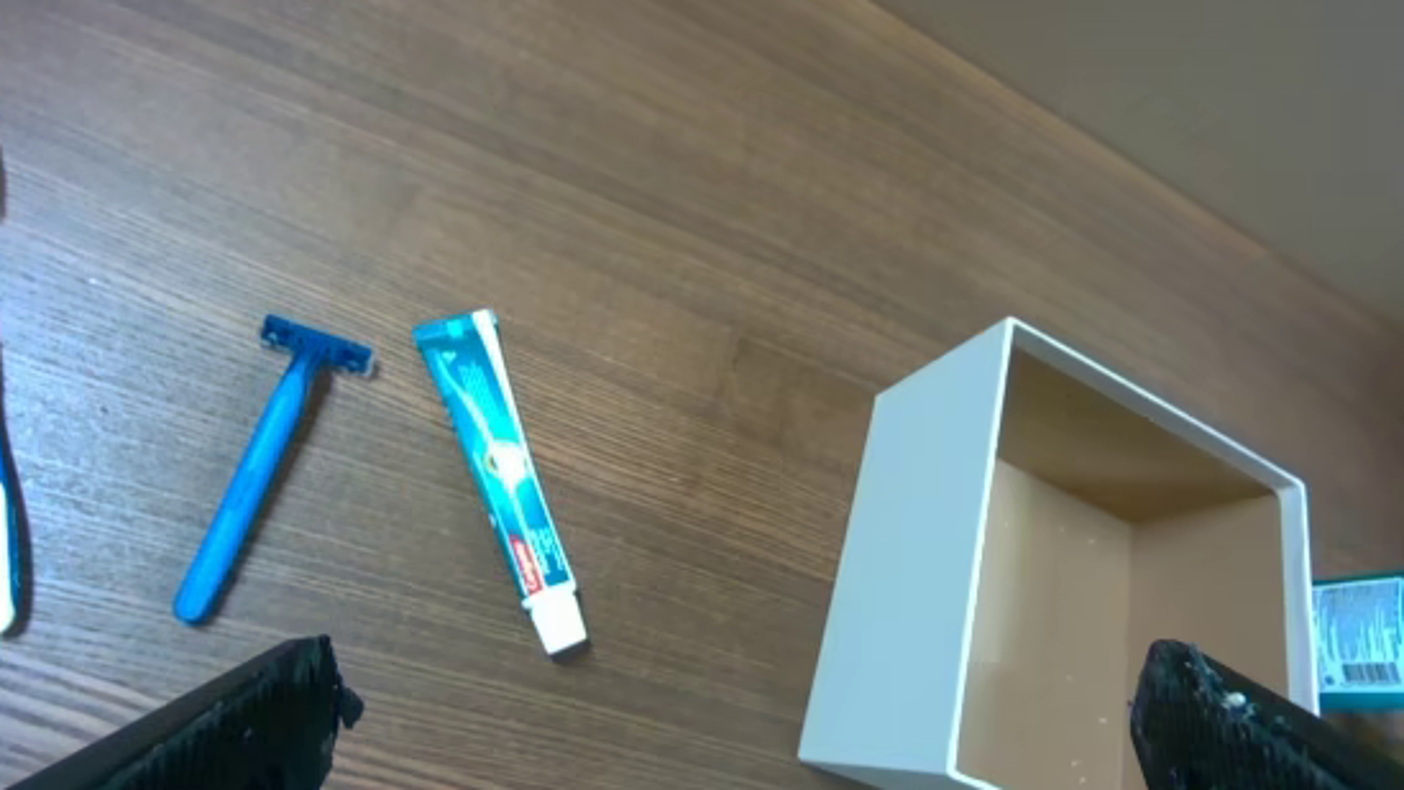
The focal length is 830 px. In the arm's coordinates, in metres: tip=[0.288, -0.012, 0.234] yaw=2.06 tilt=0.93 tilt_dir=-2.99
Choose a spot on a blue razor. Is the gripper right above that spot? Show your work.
Blue razor: at (320, 351)
Where the gripper would land: (460, 714)
Gap right in the image: about -0.071 m
Gap up in the image: about 0.128 m
Image right, in the arm's axes = (cos(yaw), sin(yaw)) = (cos(2.06), sin(2.06)) = (-0.470, 0.883)
Image up, in the arm's axes = (-sin(yaw), cos(yaw)) = (-0.883, -0.470)
Move = gap right * image right + gap up * image up = -0.071 * (-0.470, 0.883) + 0.128 * (-0.883, -0.470) = (-0.080, -0.123) m
New position = tip + move = (0.288, -0.012) + (-0.080, -0.123) = (0.208, -0.135) m
Distance to move = sqrt((-0.080)^2 + (-0.123)^2) = 0.147 m
Lined up (within 0.02 m)? 0.147 >= 0.02, so no
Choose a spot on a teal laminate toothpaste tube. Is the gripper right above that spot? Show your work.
Teal laminate toothpaste tube: at (459, 343)
Where the gripper would land: (460, 714)
Gap right in the image: about -0.021 m
Gap up in the image: about 0.143 m
Image right, in the arm's axes = (cos(yaw), sin(yaw)) = (cos(2.06), sin(2.06)) = (-0.470, 0.883)
Image up, in the arm's axes = (-sin(yaw), cos(yaw)) = (-0.883, -0.470)
Move = gap right * image right + gap up * image up = -0.021 * (-0.470, 0.883) + 0.143 * (-0.883, -0.470) = (-0.116, -0.086) m
New position = tip + move = (0.288, -0.012) + (-0.116, -0.086) = (0.172, -0.098) m
Distance to move = sqrt((-0.116)^2 + (-0.086)^2) = 0.144 m
Lined up (within 0.02 m)? 0.144 >= 0.02, so no
